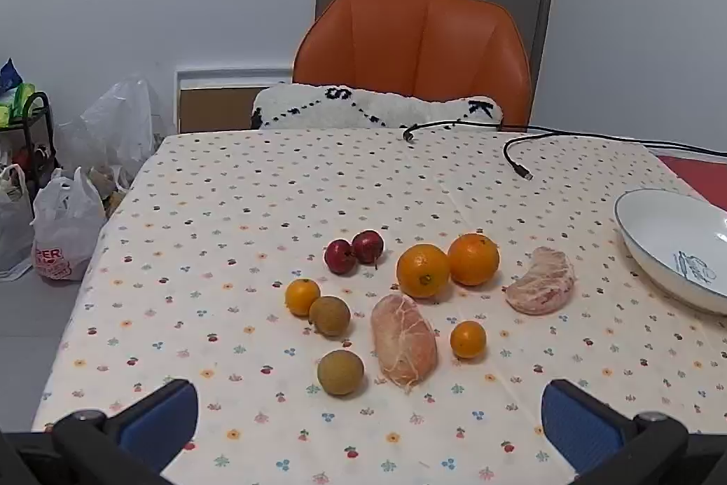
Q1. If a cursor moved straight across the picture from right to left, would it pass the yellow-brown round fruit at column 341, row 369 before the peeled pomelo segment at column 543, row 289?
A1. no

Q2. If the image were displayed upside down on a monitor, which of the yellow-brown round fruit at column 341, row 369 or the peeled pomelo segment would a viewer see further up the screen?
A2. the yellow-brown round fruit

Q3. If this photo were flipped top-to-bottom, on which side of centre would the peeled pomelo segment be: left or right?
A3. right

